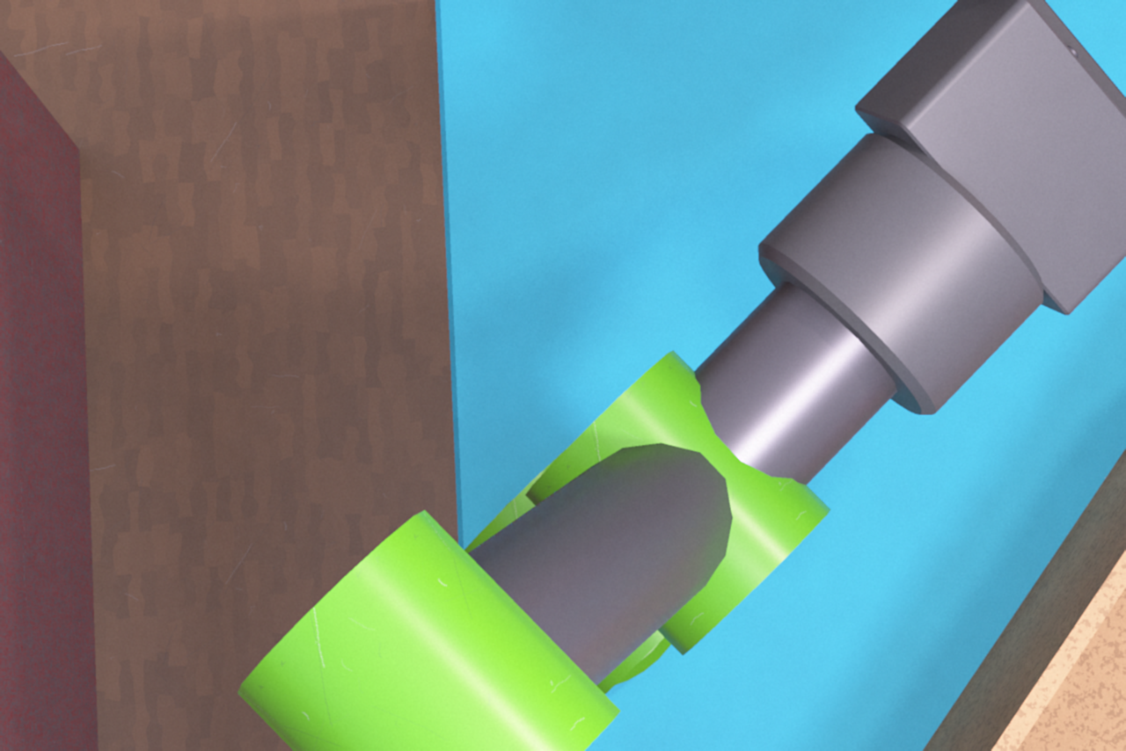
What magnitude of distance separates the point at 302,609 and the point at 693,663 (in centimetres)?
81.2

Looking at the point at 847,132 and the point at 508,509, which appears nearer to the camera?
the point at 508,509

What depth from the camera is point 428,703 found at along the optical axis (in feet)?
2.438

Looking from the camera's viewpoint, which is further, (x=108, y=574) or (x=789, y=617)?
(x=108, y=574)

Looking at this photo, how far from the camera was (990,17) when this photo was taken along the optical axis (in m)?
0.954

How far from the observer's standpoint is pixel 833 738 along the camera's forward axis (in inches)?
48.99

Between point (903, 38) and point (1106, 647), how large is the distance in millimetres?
251

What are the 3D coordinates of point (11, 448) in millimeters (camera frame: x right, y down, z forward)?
(-293, 39, 1720)

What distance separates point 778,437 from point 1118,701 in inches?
13.72

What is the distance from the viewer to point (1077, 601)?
1.113 m

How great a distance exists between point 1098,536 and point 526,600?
0.426m

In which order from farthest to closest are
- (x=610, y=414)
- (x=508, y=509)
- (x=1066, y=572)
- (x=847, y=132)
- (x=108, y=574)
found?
(x=108, y=574), (x=847, y=132), (x=1066, y=572), (x=508, y=509), (x=610, y=414)

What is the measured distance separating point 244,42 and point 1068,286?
1164 mm

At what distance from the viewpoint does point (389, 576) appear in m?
0.749

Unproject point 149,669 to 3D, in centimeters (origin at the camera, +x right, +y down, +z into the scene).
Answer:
(-25.9, 18.4, 202.4)

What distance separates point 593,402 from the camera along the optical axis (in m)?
1.256

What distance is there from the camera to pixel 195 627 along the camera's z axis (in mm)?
2027

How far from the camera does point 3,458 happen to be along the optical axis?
1.688 m

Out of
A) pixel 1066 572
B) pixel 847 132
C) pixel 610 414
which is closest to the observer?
pixel 610 414

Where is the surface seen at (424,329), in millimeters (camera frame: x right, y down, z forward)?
(-88, -29, 2048)

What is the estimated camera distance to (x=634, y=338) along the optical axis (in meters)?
1.259

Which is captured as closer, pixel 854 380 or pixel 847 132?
pixel 854 380
